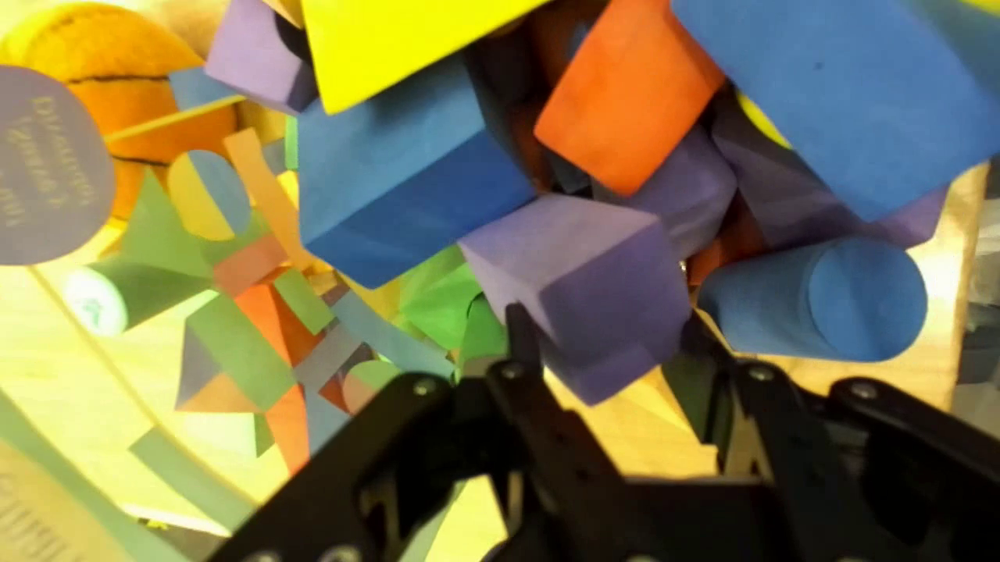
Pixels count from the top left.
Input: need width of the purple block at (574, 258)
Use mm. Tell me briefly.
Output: The true width of the purple block at (574, 258) is 41 mm.
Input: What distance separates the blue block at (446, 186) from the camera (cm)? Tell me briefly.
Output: Looking through the camera, the blue block at (446, 186) is about 17.8 cm away.
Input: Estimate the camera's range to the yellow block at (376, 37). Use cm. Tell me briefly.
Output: The depth of the yellow block at (376, 37) is 15.9 cm.
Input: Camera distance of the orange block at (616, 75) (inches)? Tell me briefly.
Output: The camera sees the orange block at (616, 75) at a depth of 6.5 in.
